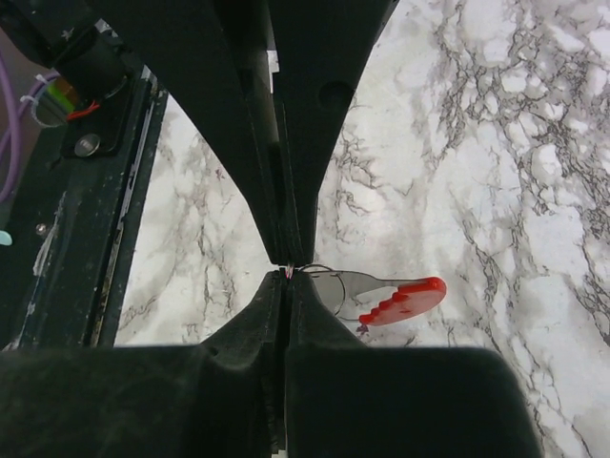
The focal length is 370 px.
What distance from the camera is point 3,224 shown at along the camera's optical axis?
0.388 m

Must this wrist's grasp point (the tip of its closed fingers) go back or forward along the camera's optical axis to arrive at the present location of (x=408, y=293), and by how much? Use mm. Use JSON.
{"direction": "forward", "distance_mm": 43}

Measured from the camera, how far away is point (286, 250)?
0.439 feet

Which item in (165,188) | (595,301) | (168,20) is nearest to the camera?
(168,20)

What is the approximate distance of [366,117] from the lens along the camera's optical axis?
0.361m

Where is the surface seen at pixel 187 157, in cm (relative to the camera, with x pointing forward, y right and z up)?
(38.3, -12.4, 7.6)

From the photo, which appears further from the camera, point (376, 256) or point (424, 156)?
point (424, 156)

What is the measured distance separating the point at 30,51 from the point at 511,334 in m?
0.486

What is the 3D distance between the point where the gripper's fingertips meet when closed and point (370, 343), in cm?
15.2

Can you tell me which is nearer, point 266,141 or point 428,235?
point 266,141

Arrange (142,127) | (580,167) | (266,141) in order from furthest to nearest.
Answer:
(142,127) > (580,167) > (266,141)

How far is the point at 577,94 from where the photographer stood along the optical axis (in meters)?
0.329

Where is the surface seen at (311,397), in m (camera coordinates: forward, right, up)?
(0.030, 0.000, -0.013)

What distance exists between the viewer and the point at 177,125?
40.4 cm

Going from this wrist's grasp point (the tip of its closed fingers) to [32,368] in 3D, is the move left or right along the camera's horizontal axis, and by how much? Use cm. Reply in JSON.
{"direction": "left", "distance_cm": 1.8}

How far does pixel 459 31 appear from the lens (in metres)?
0.384

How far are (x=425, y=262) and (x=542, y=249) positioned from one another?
8.7 cm

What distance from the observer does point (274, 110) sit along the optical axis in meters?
0.087

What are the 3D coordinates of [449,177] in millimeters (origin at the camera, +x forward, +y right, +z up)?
(319, 121, 46)

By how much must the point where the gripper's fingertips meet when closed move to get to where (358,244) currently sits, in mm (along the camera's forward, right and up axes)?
(161, 48, 9)

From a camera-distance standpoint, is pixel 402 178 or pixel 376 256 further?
pixel 402 178

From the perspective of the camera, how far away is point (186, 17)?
6.2 centimetres

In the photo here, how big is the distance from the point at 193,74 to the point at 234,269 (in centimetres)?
25.8

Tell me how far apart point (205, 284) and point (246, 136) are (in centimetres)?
25.0

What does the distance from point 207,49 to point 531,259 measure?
0.287m

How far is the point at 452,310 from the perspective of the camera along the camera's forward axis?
0.275 m

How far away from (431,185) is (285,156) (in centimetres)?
24.8
